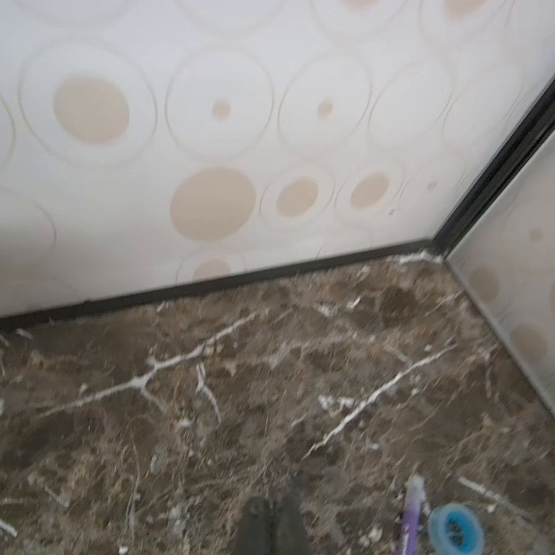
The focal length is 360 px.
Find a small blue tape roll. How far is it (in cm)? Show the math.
Pixel: (456, 532)
Endpoints: (431, 542), (480, 526)
Span in the image = √((480 - 431)² + (542 - 526)²) = 52 px
Physical span ≈ 5.5 cm
Depth = focal length · physical span / span in the image = 360 · 5.5 / 52 = 38.1 cm
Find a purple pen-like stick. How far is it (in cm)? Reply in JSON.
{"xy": [413, 490], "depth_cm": 38.8}
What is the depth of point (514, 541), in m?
0.387
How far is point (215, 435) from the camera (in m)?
0.387
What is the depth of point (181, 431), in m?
0.382
